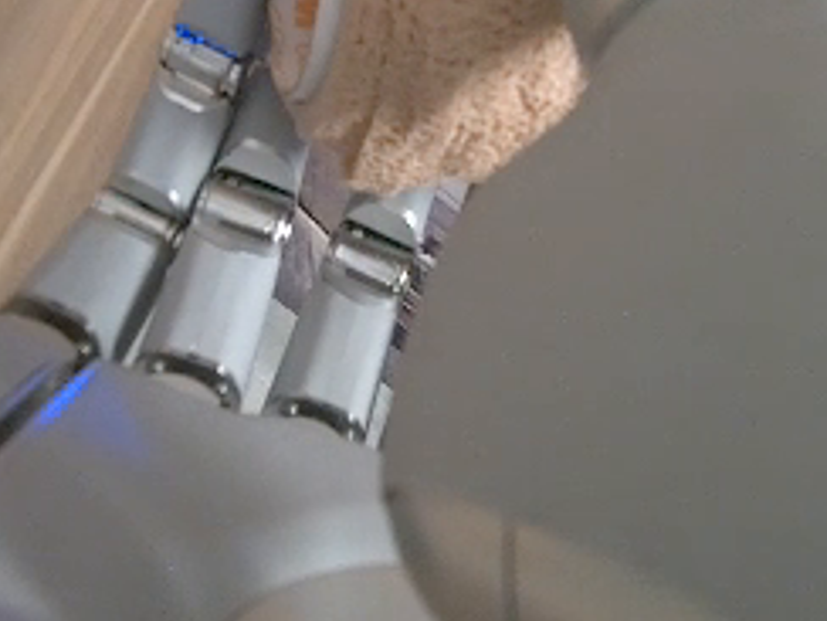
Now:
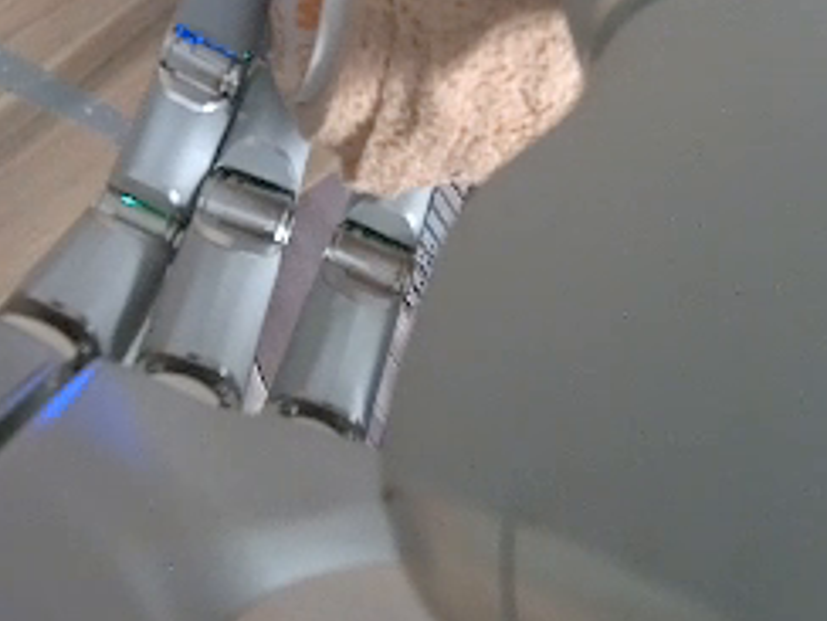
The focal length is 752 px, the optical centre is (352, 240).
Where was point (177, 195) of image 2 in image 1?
moved
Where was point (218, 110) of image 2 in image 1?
moved
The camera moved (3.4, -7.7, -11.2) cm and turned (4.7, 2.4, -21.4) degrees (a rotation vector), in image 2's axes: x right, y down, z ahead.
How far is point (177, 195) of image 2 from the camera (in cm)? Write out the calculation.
Match in image 1: it moved, so can't triangulate
Estimated depth ~ 11.9 cm
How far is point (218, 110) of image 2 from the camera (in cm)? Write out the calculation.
Match in image 1: it moved, so can't triangulate
Estimated depth ~ 12.3 cm
